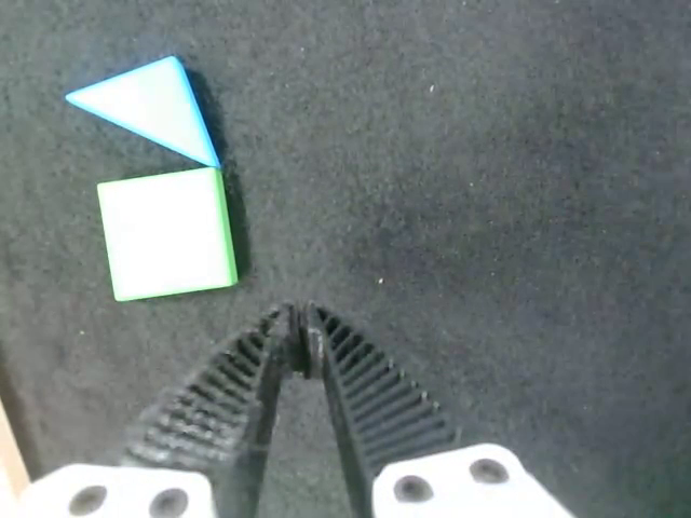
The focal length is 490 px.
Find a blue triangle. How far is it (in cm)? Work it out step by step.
Position in the image: (147, 99)
Endpoints: (141, 135), (176, 57)
Span in the image = √((176 - 141)² + (135 - 57)²) = 85 px
Actual span ≈ 2.4 cm
Distance = focal length · actual span / span in the image = 490 · 2.4 / 85 = 13.8 cm
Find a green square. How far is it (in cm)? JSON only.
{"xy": [165, 232], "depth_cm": 14.3}
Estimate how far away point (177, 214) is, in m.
0.143
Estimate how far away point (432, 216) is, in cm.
14.8
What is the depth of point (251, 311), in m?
0.152
